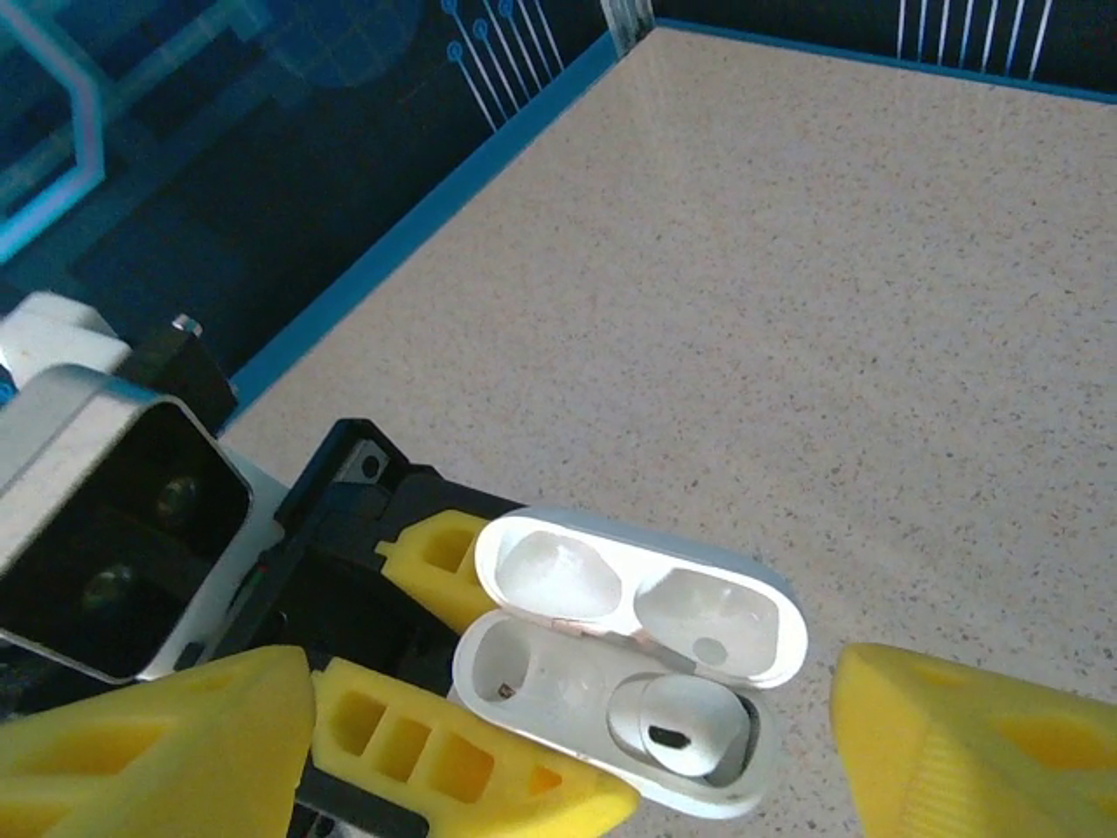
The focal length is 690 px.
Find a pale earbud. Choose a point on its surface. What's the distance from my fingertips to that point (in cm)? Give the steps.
Where the fingertips would meet: pixel (571, 679), depth ≈ 9.3 cm
Pale earbud: pixel (685, 720), depth ≈ 11.1 cm
Ahead = object depth − fingertip depth = 11.1 − 9.3 = 1.8 cm
Right of the fingertips ≈ 1.9 cm
Down from the fingertips ≈ 1.3 cm
Straight-line distance = √(ahead² + right² + down²) = √(1.8² + 1.9² + 1.3²) = 2.9 cm
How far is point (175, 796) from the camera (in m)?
0.06
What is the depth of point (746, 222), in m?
0.55
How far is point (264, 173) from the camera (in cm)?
63.2
